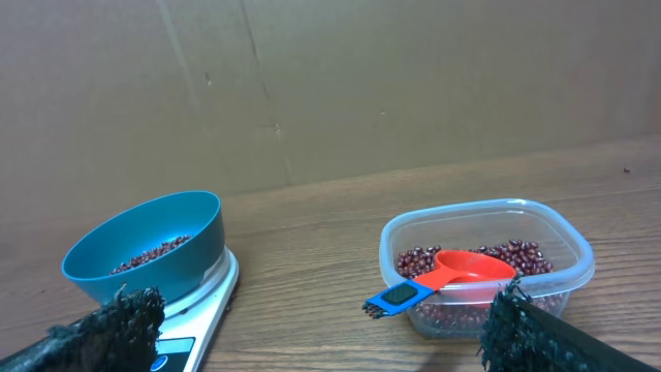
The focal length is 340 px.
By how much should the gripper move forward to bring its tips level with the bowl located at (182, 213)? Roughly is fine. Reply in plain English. In the gripper's forward direction, the gap from the tips to the bowl located at (182, 213) measures 32 cm.
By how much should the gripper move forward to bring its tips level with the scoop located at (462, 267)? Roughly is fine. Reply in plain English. In the gripper's forward direction, the gap from the tips to the scoop located at (462, 267) measures 16 cm.
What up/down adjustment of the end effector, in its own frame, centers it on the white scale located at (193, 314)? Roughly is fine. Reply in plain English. In gripper coordinates, the vertical correction needed to align with the white scale located at (193, 314) is 20 cm down.
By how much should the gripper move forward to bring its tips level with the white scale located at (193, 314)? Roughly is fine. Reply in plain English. In the gripper's forward direction, the gap from the tips to the white scale located at (193, 314) measures 19 cm.
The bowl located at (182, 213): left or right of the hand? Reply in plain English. Relative to my fingers, the bowl located at (182, 213) is on my left.
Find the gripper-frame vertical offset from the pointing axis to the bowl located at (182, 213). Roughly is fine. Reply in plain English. The up/down offset of the bowl located at (182, 213) from the tool axis, in the gripper frame, is 15 cm down.
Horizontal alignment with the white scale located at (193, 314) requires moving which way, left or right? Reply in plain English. To line up with the white scale located at (193, 314), the gripper must shift left.
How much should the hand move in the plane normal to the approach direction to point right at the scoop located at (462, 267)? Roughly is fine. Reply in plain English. The in-plane displacement from the gripper axis to the scoop located at (462, 267) amounts to 11 cm right and 11 cm down.
